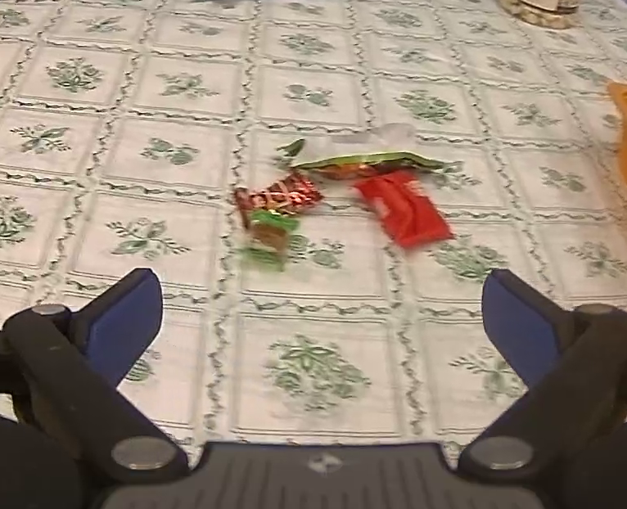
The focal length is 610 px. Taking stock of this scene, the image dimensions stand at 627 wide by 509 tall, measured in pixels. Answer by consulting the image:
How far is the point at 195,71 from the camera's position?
0.502 metres

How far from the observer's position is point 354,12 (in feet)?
2.045

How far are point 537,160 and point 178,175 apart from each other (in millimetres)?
283

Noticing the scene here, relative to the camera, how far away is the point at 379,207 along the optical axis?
39.9cm

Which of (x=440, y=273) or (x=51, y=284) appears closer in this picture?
(x=51, y=284)

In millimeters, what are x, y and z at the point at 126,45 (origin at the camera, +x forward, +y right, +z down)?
(515, -172, -185)

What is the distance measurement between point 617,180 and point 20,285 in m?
0.452

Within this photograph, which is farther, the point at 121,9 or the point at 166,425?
the point at 121,9

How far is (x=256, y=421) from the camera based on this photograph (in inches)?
11.74

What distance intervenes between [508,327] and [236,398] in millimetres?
209

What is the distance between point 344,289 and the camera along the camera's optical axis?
36.4 centimetres

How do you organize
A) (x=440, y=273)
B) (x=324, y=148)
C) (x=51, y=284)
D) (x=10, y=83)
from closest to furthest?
(x=51, y=284) → (x=440, y=273) → (x=324, y=148) → (x=10, y=83)

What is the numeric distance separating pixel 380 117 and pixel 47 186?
26.6 centimetres

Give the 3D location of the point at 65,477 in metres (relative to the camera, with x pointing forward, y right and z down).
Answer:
(0.060, -0.026, 0.025)

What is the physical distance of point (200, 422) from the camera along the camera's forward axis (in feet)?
0.962

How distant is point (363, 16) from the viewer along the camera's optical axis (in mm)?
616

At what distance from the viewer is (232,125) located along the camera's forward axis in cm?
46.1
